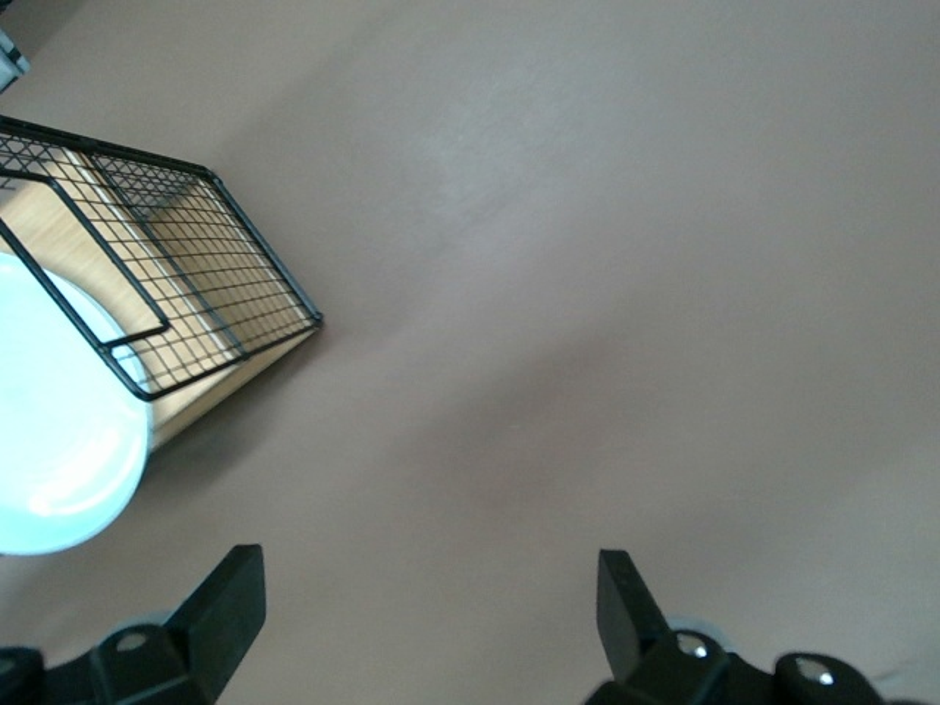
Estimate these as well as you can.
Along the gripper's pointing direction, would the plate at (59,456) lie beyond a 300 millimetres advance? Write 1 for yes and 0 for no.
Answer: 0
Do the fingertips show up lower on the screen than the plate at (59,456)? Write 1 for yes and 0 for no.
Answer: 1.
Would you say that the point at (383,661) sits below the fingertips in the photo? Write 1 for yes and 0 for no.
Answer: 1.
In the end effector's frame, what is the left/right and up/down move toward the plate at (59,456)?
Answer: Move the gripper 243 millimetres left and 24 millimetres down.
